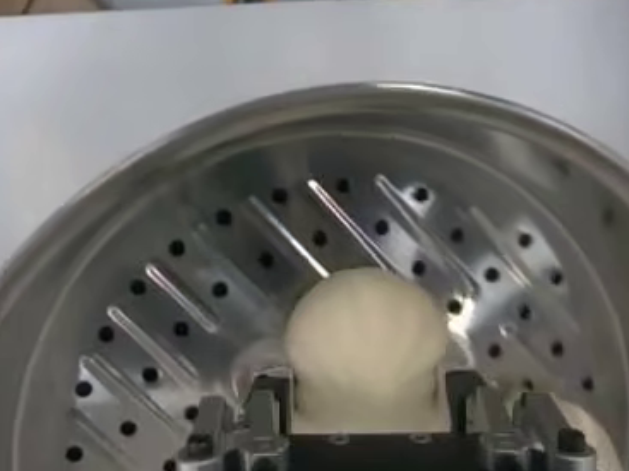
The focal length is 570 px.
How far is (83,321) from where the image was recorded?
23.2 cm

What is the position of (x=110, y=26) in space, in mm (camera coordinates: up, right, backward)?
(134, -131, -372)

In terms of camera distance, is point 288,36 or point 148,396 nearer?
point 148,396

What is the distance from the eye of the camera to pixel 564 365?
0.879 ft

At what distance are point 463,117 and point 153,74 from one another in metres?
0.253

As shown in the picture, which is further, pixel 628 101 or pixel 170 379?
pixel 628 101

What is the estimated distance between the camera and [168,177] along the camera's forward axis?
0.229m

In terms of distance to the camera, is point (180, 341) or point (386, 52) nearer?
point (180, 341)

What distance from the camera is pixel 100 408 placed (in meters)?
0.239

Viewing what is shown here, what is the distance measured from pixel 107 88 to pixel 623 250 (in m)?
0.316

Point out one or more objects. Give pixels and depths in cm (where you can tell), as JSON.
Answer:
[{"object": "pale baozi", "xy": [365, 339]}, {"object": "perforated tray", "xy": [184, 305], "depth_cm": 23.9}]

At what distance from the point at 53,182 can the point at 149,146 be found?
0.772 ft

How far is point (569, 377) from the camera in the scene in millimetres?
268

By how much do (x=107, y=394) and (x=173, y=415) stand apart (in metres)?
0.029

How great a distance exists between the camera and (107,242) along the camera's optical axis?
229mm

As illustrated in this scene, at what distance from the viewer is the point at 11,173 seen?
0.365 m

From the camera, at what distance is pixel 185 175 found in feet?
0.763

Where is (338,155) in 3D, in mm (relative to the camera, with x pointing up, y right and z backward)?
(35, 11, -246)
